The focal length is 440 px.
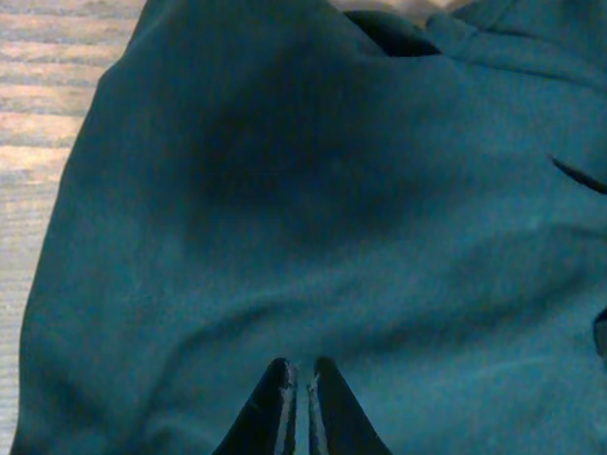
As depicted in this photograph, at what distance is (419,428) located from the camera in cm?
21.1

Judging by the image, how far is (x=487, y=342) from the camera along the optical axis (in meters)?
0.21

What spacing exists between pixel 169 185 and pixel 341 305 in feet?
0.31

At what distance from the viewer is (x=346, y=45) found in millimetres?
201

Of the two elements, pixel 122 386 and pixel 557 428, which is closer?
pixel 122 386

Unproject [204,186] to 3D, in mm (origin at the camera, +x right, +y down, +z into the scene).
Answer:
(-45, -18, 199)

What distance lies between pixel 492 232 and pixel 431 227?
0.099ft

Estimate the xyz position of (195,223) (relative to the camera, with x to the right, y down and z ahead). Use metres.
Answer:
(-0.049, -0.002, 0.196)

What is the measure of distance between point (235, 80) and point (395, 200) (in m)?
0.09

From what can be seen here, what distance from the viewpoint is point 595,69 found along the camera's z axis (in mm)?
207

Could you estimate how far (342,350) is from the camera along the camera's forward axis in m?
0.20

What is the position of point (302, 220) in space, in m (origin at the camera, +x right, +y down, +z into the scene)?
(-0.001, -0.003, 0.201)

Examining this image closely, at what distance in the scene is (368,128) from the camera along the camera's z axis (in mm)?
204

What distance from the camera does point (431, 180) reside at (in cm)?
20.6

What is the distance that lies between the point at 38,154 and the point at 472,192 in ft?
0.66

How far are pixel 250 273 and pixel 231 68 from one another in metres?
0.09

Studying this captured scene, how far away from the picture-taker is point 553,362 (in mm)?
214

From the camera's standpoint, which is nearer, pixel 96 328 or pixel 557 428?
pixel 96 328

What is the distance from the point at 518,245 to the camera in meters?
0.21

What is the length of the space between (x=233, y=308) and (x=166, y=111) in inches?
3.67
